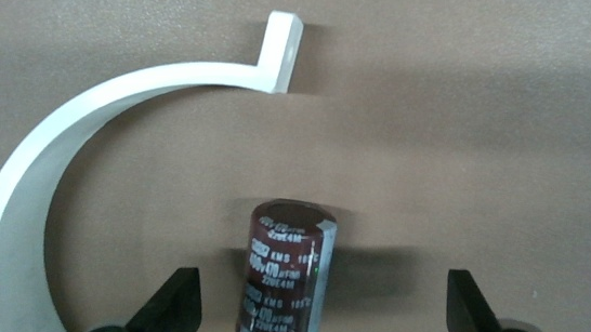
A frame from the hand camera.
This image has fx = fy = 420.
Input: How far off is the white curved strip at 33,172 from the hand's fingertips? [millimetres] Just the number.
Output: 109
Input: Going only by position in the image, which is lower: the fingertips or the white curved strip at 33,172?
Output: The fingertips
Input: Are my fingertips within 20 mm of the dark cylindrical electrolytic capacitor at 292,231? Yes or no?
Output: No
